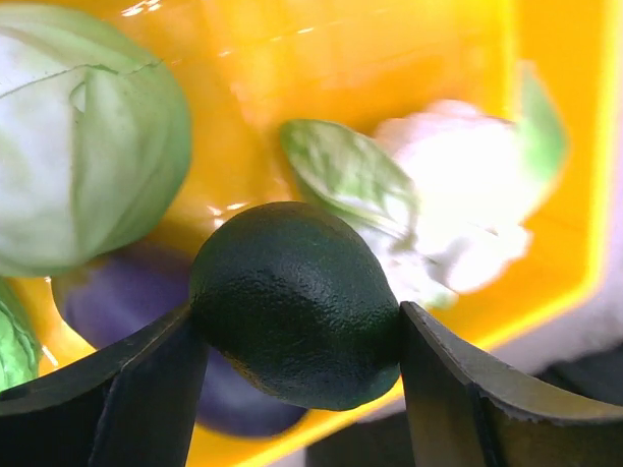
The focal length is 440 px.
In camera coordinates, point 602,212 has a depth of 26.3cm.
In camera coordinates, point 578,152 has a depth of 25.3cm.
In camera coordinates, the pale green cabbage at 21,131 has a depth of 11.2cm.
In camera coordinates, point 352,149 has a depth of 18.9cm.
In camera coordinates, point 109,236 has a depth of 14.3cm.
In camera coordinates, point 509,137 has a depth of 19.1cm.
